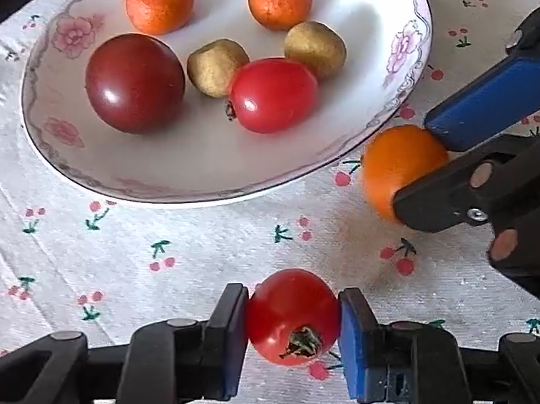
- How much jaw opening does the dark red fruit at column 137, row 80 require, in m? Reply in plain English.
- The span of the dark red fruit at column 137, row 80 from edge to edge is 0.040 metres.
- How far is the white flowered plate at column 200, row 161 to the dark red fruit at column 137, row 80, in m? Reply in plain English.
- As the crow flies, the white flowered plate at column 200, row 161 to the dark red fruit at column 137, row 80 is 0.040 metres.
